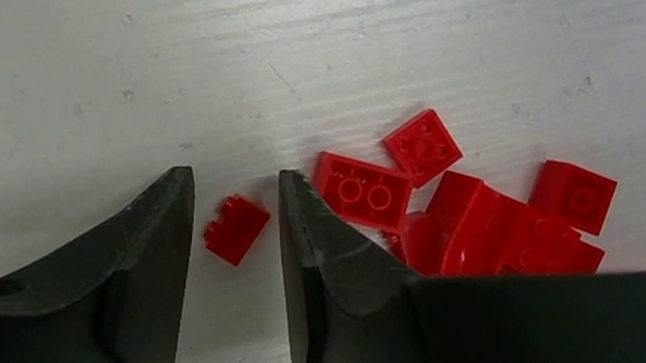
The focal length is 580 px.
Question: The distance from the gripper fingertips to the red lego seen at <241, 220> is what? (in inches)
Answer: 0.4 inches

